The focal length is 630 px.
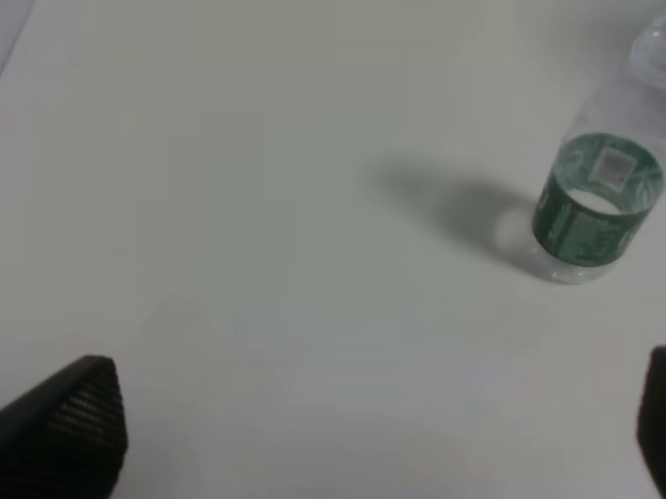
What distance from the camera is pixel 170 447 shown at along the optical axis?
0.326m

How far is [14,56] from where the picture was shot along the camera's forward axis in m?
0.529

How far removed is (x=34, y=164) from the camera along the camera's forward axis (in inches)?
17.77

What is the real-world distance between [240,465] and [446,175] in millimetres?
242

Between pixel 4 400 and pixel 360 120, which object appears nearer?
pixel 4 400

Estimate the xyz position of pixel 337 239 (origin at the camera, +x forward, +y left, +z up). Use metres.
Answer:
(0.413, 0.001, 0.009)

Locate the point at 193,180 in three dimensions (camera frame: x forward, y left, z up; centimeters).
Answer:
(44.5, 10.3, 5.1)

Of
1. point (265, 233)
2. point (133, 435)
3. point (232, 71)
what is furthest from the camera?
point (232, 71)

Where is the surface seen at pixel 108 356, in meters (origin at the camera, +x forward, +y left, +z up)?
(0.358, 0.130, -0.058)

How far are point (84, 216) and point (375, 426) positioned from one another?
9.35 inches

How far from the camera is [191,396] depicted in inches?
13.55

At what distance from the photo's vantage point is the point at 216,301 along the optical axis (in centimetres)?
38.3

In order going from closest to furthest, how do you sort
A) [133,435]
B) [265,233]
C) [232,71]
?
[133,435] < [265,233] < [232,71]

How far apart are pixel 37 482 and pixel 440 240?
338 millimetres

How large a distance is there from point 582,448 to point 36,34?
0.528 meters

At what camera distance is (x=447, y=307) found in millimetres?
383

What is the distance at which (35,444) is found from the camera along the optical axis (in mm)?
97

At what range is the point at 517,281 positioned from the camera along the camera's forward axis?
0.395 metres

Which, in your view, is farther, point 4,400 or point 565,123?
point 565,123

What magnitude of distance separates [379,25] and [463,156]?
0.558 ft

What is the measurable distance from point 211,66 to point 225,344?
262mm

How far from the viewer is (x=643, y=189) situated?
304mm

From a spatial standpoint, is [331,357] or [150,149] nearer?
[331,357]
